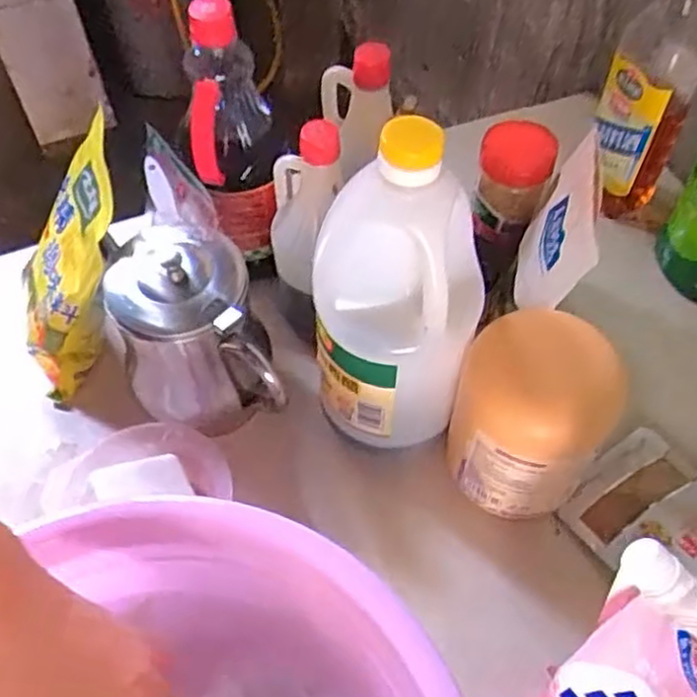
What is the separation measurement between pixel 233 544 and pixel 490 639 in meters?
0.236

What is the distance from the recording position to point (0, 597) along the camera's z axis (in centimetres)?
32.5

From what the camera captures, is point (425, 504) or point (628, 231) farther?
point (628, 231)

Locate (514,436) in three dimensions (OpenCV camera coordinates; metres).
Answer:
(0.110, 0.058, 0.473)

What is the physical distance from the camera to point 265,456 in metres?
0.599

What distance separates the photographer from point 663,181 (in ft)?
2.492

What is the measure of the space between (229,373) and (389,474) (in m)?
0.151

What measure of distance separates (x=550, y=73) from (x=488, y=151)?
0.509m

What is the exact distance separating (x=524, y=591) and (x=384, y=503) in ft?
0.412

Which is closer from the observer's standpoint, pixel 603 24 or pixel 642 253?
pixel 642 253

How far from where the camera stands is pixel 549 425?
1.511 ft

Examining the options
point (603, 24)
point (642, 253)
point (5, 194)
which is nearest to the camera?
point (642, 253)

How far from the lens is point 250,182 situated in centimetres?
61.6

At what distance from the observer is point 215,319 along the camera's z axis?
0.503 m

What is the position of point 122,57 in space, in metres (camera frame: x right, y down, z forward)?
(-0.539, -0.694, 1.713)

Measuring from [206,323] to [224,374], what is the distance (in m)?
0.063

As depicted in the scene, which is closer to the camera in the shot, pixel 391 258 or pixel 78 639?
pixel 78 639

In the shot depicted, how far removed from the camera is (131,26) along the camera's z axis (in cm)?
159.9

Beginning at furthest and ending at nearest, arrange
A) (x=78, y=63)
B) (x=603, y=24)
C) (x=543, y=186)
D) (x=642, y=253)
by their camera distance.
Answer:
1. (x=78, y=63)
2. (x=603, y=24)
3. (x=642, y=253)
4. (x=543, y=186)

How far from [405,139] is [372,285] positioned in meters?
0.104

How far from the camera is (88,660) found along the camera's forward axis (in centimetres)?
33.5

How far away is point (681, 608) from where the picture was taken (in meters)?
0.301

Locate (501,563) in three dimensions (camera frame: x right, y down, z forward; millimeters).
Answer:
(119, 167, 557)
